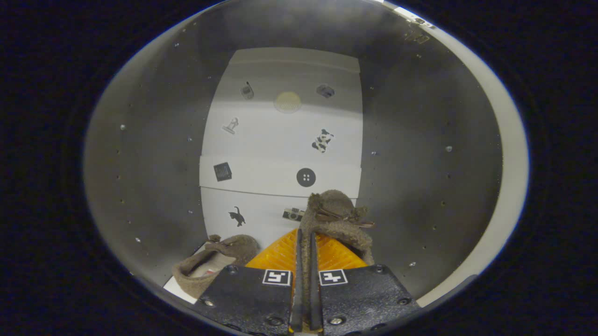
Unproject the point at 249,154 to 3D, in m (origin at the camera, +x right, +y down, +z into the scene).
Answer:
(-0.108, -0.044, 0.287)

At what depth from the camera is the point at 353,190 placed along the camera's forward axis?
0.306 meters

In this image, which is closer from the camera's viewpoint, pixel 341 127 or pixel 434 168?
pixel 434 168

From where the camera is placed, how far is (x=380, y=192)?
0.227 meters

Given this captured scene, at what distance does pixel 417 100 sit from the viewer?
0.444ft

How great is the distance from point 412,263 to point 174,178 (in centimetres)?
37.1

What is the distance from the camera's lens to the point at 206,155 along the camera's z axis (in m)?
0.276

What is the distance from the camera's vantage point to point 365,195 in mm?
276

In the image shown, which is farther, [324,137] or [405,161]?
[324,137]

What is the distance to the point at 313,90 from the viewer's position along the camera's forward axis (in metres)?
0.294

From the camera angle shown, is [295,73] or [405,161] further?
[295,73]

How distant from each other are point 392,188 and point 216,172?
0.323m

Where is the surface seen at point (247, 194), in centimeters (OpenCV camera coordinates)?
(-11.3, 4.7, 29.1)

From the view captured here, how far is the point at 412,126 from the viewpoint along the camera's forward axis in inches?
6.15

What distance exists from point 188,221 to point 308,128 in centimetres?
32.2

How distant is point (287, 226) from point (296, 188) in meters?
0.094

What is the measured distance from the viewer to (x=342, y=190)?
0.305 m

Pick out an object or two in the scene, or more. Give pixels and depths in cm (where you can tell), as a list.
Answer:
- little stickers [322,140]: 30.0 cm
- brown shoe [337,219]
